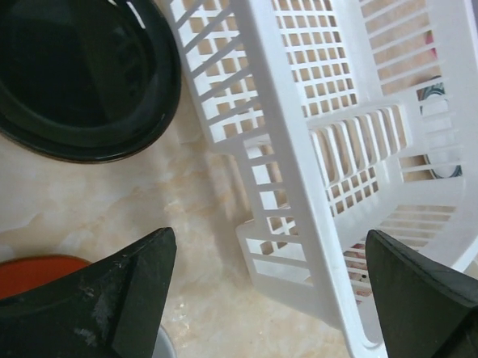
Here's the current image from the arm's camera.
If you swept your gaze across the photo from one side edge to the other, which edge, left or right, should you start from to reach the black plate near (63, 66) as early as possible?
left

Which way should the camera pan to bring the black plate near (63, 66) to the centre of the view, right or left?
left

